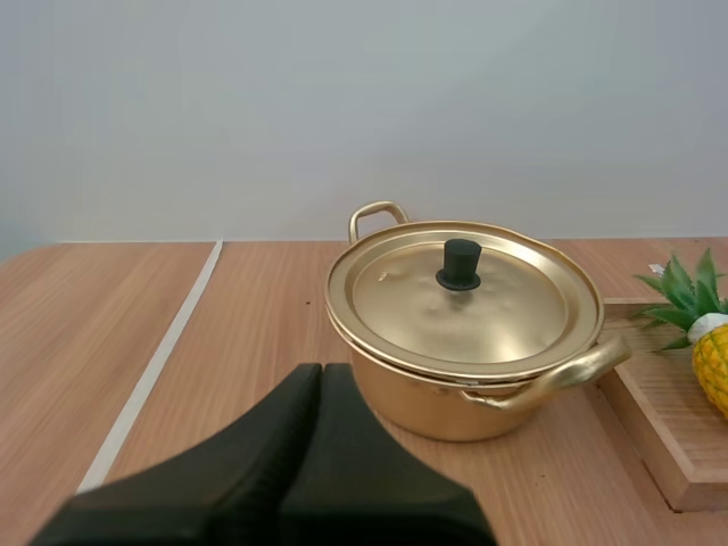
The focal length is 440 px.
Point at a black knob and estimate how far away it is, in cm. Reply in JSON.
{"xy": [461, 265], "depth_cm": 26.6}
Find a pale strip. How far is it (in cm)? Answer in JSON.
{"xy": [160, 358], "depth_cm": 33.2}
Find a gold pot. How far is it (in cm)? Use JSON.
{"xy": [466, 342], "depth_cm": 23.9}
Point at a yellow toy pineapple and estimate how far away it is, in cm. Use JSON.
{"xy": [705, 342], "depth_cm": 27.5}
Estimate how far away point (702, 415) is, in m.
0.275
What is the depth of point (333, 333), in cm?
35.8
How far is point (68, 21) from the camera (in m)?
0.373
